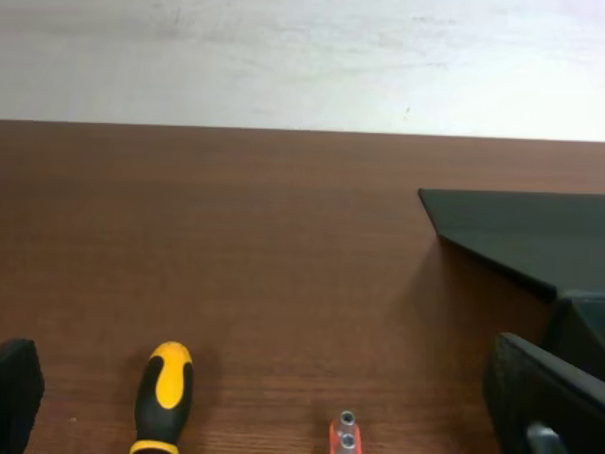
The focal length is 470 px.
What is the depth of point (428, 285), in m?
0.369
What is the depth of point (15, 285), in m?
0.360
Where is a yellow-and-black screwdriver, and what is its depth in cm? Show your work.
Position in the image: (166, 388)
Endpoints: (138, 395), (190, 402)
Size in the image = sqrt((190 - 138)^2 + (402 - 395)^2) = 52 px
Actual size ≈ 2.7 cm
Distance = focal length * actual size / size in the image = 470 * 2.7 / 52 = 24.4 cm
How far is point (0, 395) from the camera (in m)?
0.081
